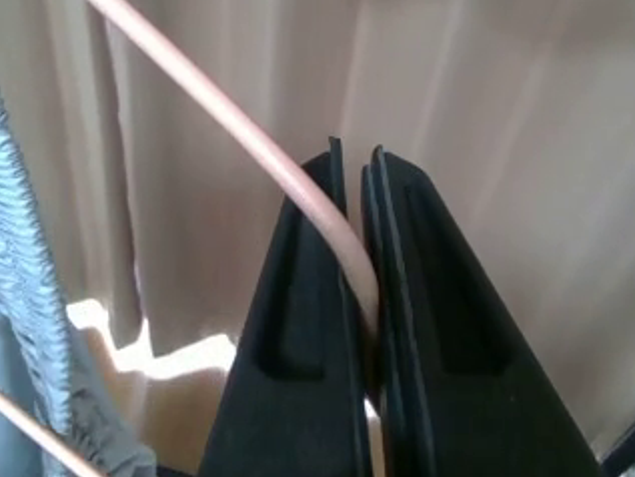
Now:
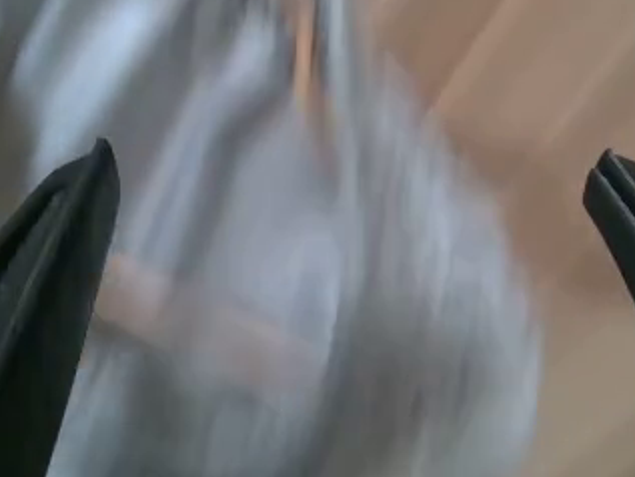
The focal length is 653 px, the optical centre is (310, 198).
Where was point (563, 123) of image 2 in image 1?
out of view
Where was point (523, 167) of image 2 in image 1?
out of view
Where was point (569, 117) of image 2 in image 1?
out of view
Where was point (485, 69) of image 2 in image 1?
out of view
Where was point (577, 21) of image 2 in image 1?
out of view
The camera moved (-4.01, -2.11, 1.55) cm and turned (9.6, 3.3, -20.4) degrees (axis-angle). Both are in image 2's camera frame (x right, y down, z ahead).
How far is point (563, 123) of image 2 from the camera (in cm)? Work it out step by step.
Same point in image 1: out of view, so can't triangulate
Estimated depth ≈ 54.4 cm
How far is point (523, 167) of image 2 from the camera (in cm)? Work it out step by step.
Same point in image 1: out of view, so can't triangulate
Estimated depth ≈ 57.6 cm
